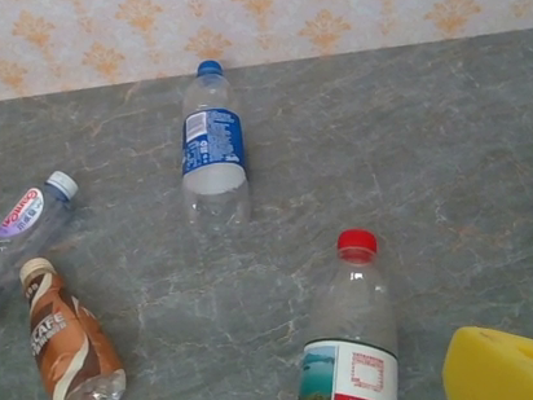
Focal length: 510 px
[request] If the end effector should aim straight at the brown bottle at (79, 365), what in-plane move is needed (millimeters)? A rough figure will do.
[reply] left by 87 millimetres, down by 238 millimetres
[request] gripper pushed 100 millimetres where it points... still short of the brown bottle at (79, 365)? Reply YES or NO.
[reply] YES
